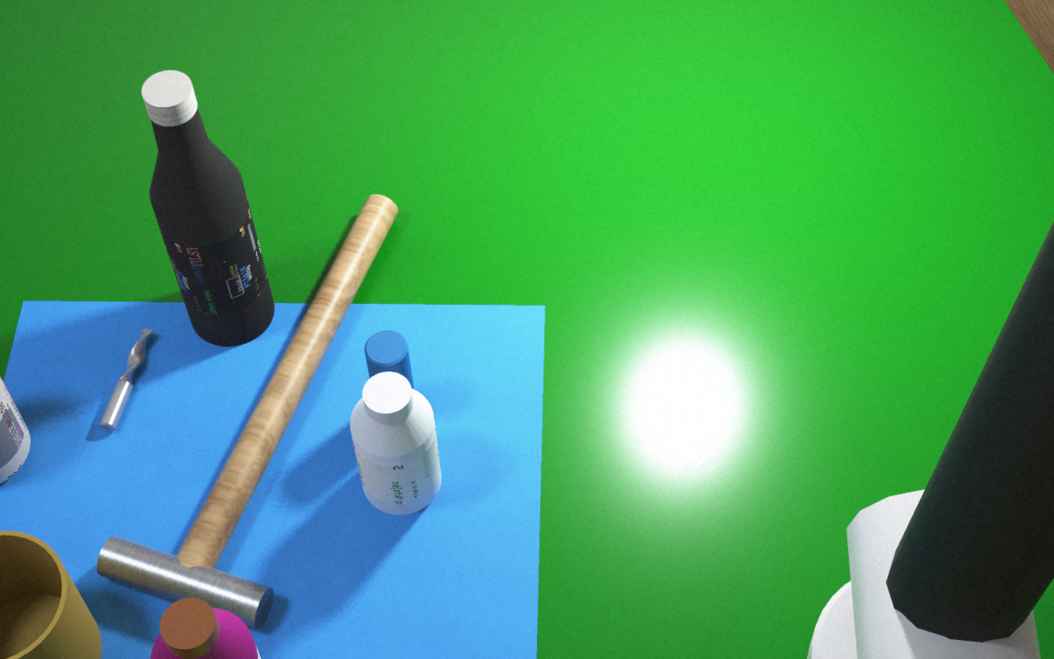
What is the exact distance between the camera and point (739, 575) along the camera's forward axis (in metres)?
1.033

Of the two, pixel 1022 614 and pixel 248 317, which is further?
pixel 248 317

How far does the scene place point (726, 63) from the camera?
128.6cm

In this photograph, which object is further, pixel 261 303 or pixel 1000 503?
pixel 261 303

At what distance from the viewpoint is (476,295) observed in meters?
1.162

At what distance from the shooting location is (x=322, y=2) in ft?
4.378

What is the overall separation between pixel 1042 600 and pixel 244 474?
1.689 feet

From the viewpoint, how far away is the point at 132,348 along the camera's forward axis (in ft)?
3.708

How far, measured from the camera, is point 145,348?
3.729 feet

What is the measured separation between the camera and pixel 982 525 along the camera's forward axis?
29.91 inches

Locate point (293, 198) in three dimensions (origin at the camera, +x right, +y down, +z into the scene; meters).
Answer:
(-0.175, -0.098, 1.216)

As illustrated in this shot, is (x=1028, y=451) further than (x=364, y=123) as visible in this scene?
No

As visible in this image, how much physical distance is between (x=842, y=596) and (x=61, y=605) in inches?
18.23

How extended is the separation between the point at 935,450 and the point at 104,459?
0.557m

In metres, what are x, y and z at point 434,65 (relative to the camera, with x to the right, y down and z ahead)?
(-0.074, -0.210, 1.291)

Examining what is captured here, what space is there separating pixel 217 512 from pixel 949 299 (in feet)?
1.735

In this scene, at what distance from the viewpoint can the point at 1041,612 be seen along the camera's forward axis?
101.4 cm

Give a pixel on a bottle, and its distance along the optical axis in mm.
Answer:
(205, 220), 1027 mm
